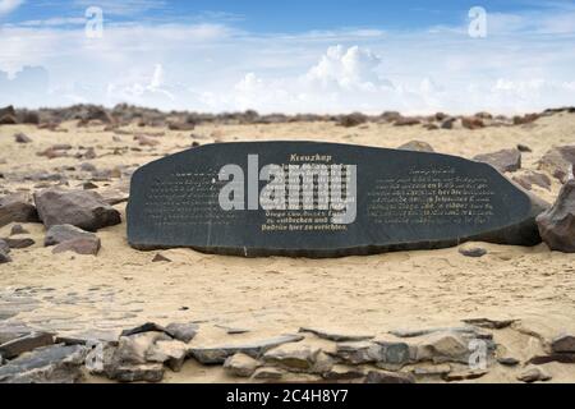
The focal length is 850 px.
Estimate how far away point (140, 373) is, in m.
5.055
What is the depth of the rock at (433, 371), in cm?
504.7
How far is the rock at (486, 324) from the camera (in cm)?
557.4
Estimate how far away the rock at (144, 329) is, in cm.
547.7
